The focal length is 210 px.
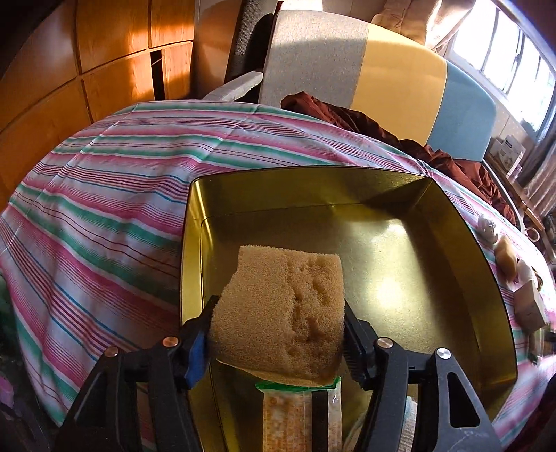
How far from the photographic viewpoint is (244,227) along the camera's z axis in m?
0.197

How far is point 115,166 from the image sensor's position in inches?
9.59

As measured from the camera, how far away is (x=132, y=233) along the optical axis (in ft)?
0.583

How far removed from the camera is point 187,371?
61 mm

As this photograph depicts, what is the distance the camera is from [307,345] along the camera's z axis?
0.268 ft

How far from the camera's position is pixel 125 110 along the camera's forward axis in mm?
372

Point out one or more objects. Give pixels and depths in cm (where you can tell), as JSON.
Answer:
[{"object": "striped tablecloth", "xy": [104, 195], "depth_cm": 20.9}, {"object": "tan sponge", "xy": [278, 313], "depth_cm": 9.0}, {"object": "clear snack packet", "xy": [299, 417]}, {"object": "shiny gold metal tin", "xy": [462, 243]}]

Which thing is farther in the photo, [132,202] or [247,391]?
[132,202]

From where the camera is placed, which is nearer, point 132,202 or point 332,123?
point 132,202

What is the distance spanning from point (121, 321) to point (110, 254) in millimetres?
72

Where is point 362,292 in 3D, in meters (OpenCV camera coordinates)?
(0.074, 0.043, 0.171)

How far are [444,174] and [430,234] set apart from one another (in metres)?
0.262

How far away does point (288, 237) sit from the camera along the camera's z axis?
0.641ft

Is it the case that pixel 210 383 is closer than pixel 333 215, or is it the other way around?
pixel 210 383

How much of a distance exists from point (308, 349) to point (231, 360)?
3.3 centimetres

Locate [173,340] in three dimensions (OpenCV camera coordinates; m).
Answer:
(-0.041, 0.039, 0.072)

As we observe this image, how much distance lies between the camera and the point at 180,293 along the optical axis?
103mm

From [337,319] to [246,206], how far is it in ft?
0.469
